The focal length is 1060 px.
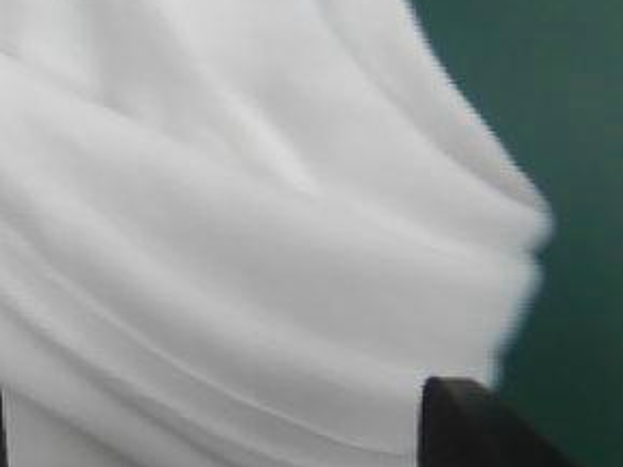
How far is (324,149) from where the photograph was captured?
182mm

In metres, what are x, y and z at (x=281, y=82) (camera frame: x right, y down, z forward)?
(-0.005, -0.026, 0.181)

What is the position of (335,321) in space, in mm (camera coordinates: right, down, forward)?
(4, 15, 182)

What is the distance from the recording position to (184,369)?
0.177 m

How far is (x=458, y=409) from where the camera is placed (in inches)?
4.35

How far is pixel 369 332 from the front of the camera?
184mm

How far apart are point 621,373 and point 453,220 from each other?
0.046m

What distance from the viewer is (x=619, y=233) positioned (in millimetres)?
206

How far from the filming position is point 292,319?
0.591ft

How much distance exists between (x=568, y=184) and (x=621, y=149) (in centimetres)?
1.1

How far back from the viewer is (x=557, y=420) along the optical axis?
0.684ft

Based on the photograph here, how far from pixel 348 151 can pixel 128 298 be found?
4.5 cm

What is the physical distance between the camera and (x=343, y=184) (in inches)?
7.17

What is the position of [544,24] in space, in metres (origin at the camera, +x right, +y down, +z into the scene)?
(0.044, -0.040, 0.209)

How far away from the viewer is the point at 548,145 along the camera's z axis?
8.20 inches
